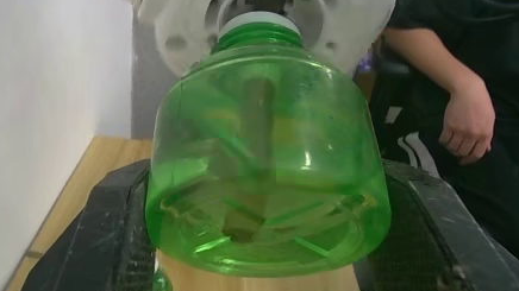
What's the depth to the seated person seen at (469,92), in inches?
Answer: That's 34.5 inches.
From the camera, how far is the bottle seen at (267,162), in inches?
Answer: I'd estimate 2.8 inches.
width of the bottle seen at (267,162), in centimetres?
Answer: Just about 3.9 centimetres.
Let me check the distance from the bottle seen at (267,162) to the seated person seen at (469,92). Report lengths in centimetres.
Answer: Best guess: 93.8 centimetres.
